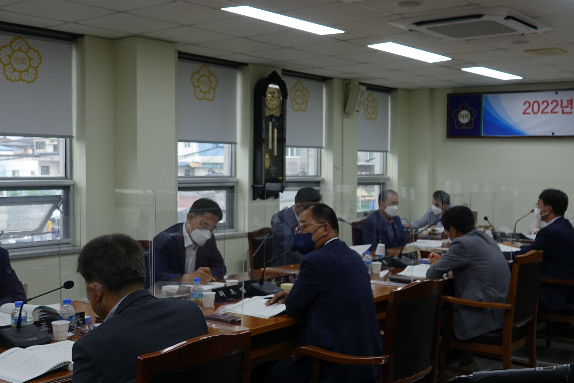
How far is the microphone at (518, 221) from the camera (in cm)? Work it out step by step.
Edge pixels: (530, 209), (512, 237)
True size across the view ≈ 28.5 cm
Apparent size = √((530 − 512)² + (237 − 209)²) = 33 px
Focal length ≈ 690 px
Distance from the camera = focal length × true size / apparent size = 690 × 28.5 / 33 = 595.9 cm
